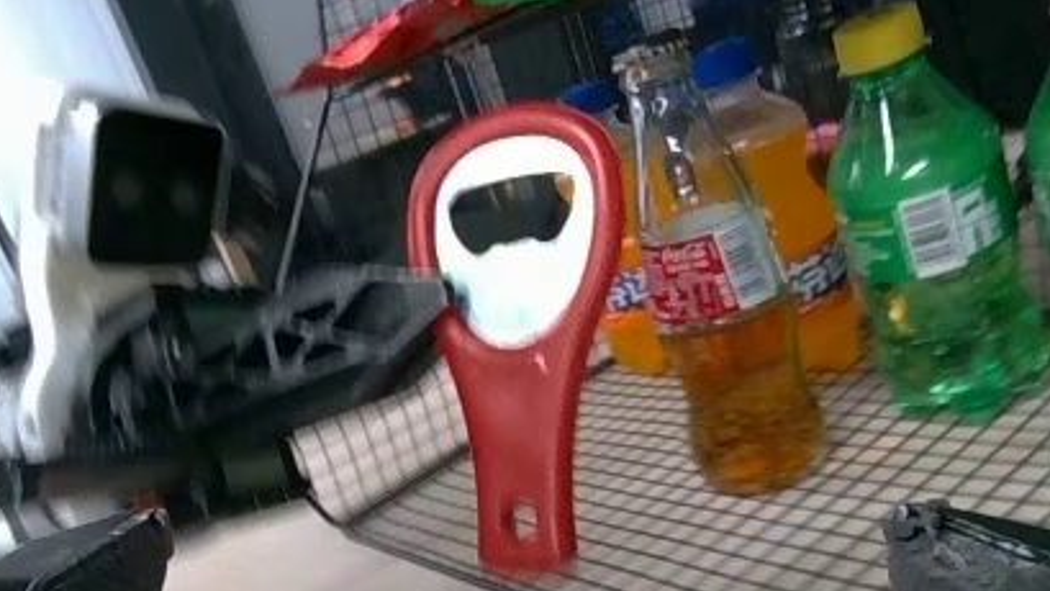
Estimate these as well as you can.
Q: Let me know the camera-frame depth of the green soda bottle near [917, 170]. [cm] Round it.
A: Maybe 35 cm.
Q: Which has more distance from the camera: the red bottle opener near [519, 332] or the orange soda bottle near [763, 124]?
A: The orange soda bottle is the farther one.
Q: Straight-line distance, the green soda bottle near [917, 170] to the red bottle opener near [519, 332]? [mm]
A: Estimated: 223 mm.
